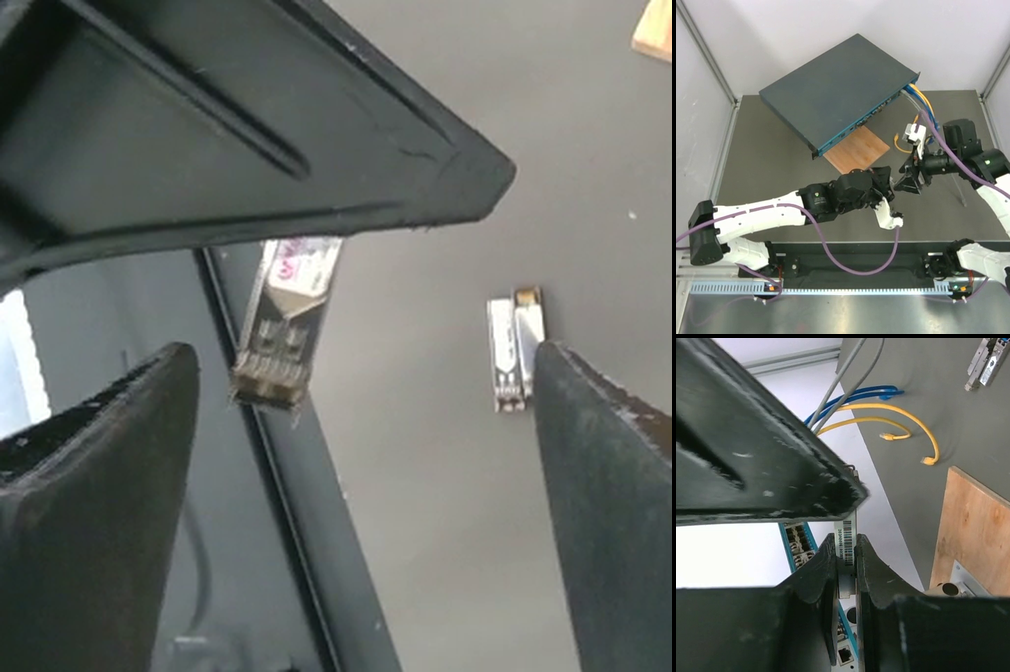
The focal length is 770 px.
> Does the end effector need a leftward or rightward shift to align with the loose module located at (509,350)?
Right.
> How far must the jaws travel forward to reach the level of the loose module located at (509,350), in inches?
About 5.2 in.
